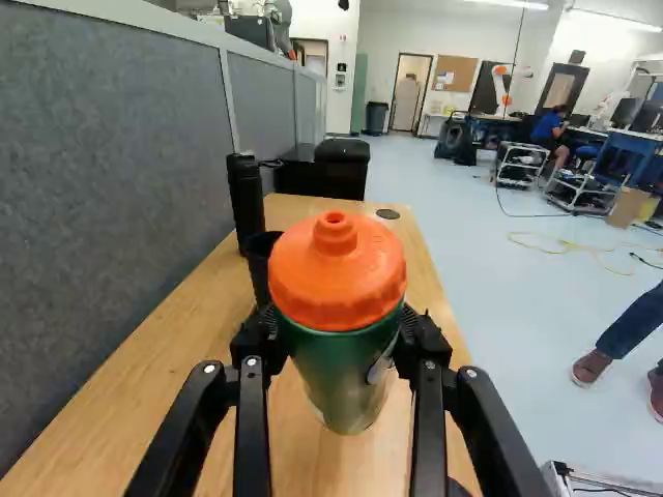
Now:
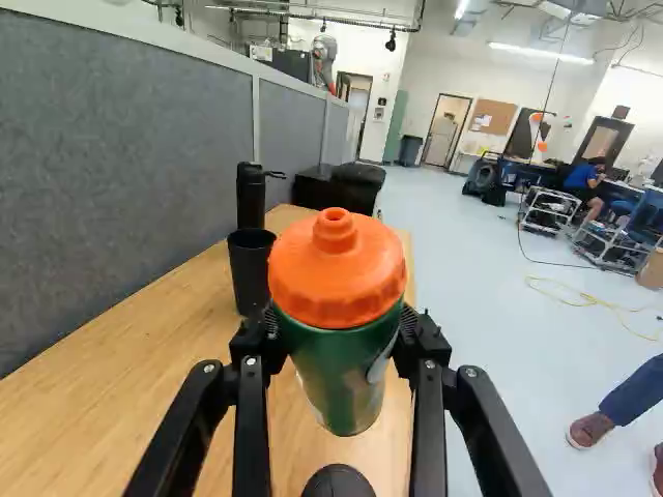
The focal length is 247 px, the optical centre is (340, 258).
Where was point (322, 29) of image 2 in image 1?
out of view
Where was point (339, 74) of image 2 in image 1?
[291, 40]
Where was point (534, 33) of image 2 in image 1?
out of view
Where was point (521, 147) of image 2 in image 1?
[485, 102]
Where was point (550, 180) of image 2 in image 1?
[517, 134]
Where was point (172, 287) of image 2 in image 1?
[180, 310]
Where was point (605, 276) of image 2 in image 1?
[578, 222]
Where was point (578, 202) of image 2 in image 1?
[547, 152]
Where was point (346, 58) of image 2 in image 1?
[297, 22]
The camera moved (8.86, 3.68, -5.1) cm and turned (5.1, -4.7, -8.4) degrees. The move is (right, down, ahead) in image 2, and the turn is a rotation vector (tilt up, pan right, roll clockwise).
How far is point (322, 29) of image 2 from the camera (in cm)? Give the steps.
Same point in image 1: out of view, so can't triangulate
Depth ≈ 526.5 cm
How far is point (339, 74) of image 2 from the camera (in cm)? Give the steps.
Same point in image 1: (291, 40)
Lens distortion: small
With the camera's turn undone = (291, 40) rotated by (-5.1, 4.7, 8.4) degrees = (343, 75)
Shift in x = 343 − 339 = 4 px, too small to triangulate
Depth ≈ 573.4 cm
